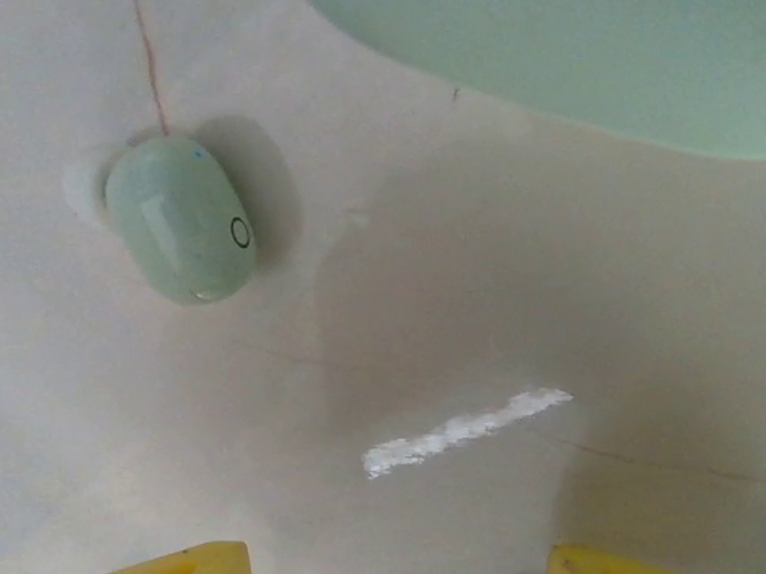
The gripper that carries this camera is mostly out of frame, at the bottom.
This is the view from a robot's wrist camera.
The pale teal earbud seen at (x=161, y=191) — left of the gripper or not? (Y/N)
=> Y
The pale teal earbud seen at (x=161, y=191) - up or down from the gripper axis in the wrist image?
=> up
